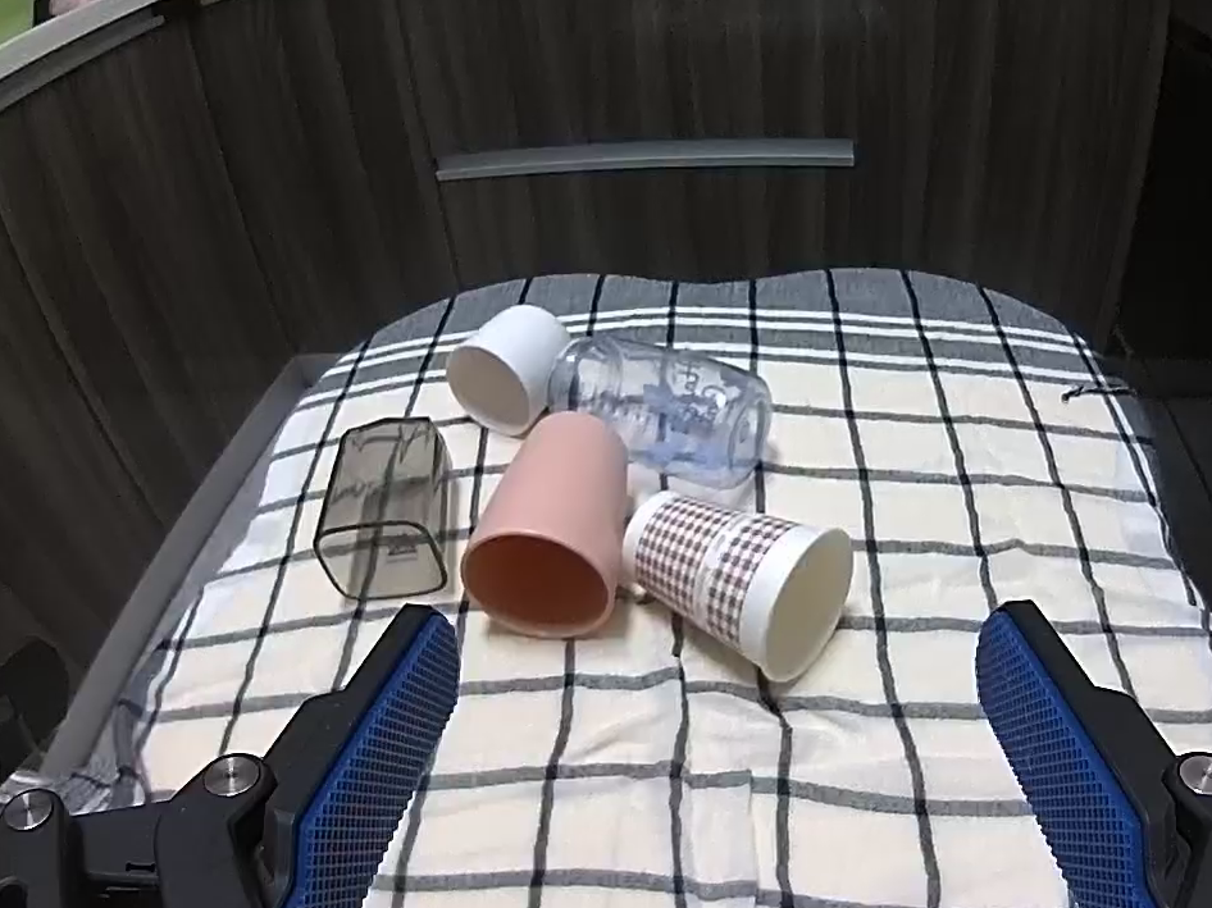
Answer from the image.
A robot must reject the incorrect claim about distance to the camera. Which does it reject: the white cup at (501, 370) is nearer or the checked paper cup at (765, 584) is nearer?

the white cup is nearer

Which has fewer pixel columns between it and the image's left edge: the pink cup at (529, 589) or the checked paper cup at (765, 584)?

the pink cup

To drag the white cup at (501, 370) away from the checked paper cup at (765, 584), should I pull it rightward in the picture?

no

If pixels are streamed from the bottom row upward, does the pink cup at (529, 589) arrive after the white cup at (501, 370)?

no

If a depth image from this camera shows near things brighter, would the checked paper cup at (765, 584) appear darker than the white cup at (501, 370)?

no

